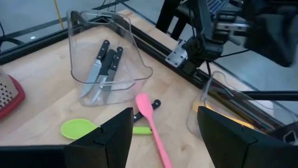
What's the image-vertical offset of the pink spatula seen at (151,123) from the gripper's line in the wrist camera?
Just 0.156 m down.

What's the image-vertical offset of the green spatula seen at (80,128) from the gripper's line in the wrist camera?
Just 0.134 m down.

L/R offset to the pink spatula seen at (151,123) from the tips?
About 0.008 m left.

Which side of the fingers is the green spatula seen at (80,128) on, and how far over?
I'd say 0.156 m left.

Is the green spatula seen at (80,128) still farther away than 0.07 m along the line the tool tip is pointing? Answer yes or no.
Yes.

